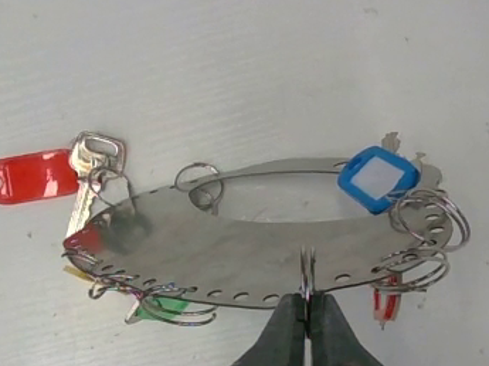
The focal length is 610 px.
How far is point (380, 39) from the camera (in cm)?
30.4
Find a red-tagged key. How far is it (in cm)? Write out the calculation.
Position in the image: (27, 178)
Edge pixels: (26, 155), (33, 200)
Apparent size = sqrt((33 - 26)**2 + (200 - 155)**2) = 46 px
Actual size ~ 2.2 cm
Depth = focal length * actual size / apparent size = 610 * 2.2 / 46 = 29.2 cm
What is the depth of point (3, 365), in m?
0.281
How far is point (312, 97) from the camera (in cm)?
30.0
